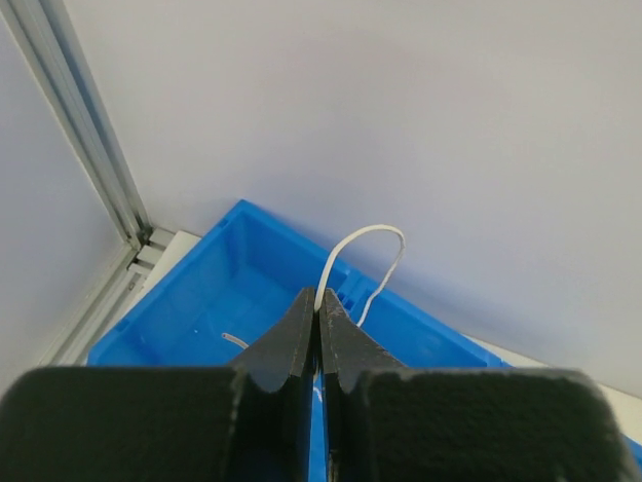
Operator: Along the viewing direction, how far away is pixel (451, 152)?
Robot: 30.0 cm
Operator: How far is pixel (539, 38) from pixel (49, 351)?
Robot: 54.7 cm
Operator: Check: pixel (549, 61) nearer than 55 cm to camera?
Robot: yep
